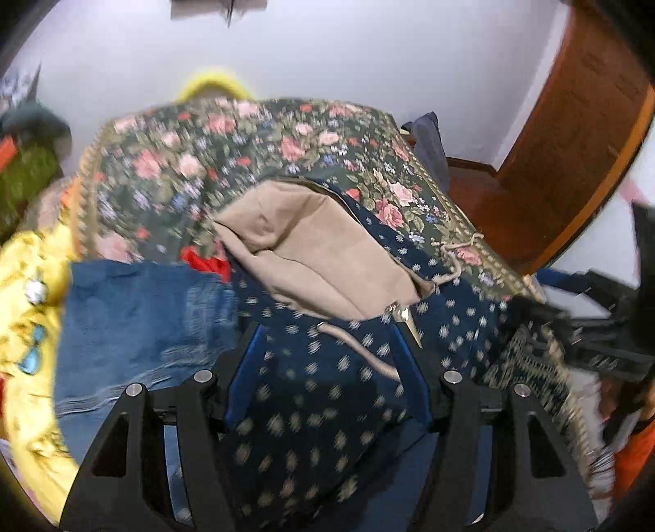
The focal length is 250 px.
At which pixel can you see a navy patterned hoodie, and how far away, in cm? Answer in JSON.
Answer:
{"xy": [319, 393], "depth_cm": 17.5}

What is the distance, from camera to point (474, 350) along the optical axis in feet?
0.74

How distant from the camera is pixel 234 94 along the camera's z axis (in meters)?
0.91

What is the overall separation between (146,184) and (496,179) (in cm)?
226.2

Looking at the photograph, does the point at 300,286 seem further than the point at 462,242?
No

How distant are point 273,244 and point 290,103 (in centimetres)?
38.1

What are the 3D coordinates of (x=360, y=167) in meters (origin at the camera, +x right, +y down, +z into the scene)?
(0.052, -0.154, 0.383)

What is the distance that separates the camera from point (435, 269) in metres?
0.28

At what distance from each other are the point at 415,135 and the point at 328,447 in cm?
141.3

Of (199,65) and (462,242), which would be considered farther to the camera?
(199,65)

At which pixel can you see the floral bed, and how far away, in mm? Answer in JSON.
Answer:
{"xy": [254, 154], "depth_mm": 396}

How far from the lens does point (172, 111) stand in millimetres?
349

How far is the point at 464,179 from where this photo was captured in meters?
1.57

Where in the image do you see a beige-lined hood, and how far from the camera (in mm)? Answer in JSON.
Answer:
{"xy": [310, 250], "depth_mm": 268}

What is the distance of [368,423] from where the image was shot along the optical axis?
164 millimetres

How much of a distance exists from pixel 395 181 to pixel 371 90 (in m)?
0.98

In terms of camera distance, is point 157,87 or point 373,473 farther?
point 157,87

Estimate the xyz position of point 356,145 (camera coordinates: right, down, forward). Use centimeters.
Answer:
(5.1, -20.9, 41.0)

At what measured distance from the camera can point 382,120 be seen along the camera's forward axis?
554mm

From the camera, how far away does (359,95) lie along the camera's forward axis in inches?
42.72
